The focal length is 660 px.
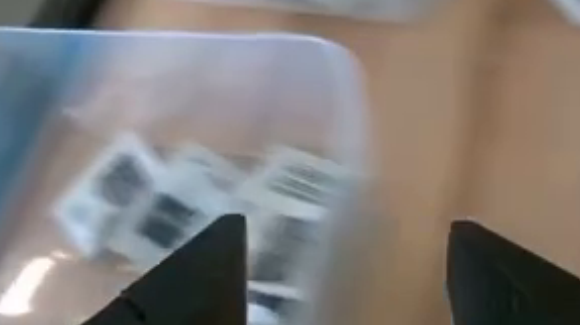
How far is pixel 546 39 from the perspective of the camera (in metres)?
0.29

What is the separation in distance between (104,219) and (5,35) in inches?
3.71

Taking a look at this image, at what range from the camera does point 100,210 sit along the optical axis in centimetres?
31.3

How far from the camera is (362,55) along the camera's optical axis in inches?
12.47

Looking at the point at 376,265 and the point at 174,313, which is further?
the point at 376,265

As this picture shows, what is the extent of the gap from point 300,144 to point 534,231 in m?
0.11

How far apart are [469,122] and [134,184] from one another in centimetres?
15.7

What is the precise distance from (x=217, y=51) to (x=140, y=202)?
0.07 meters

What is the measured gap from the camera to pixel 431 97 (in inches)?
11.54

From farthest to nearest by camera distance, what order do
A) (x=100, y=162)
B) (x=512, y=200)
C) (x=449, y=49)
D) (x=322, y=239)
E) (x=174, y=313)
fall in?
(x=100, y=162)
(x=449, y=49)
(x=512, y=200)
(x=322, y=239)
(x=174, y=313)

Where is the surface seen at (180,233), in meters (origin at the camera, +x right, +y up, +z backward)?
(-0.043, -0.028, -0.260)

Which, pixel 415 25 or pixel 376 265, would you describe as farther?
pixel 415 25

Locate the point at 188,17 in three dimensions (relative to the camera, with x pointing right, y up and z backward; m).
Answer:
(-0.057, 0.082, -0.367)

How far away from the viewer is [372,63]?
1.025ft

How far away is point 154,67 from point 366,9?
4.75 inches

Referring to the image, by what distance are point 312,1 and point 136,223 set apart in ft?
0.47

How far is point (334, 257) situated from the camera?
225 millimetres

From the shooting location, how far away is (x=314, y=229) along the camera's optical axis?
0.22 meters

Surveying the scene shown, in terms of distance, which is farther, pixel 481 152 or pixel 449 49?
pixel 449 49

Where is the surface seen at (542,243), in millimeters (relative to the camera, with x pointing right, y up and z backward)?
(96, -30, -249)

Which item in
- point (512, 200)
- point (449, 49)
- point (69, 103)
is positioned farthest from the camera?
point (69, 103)

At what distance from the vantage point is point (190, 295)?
0.08 metres

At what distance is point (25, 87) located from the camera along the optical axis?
12.60 inches
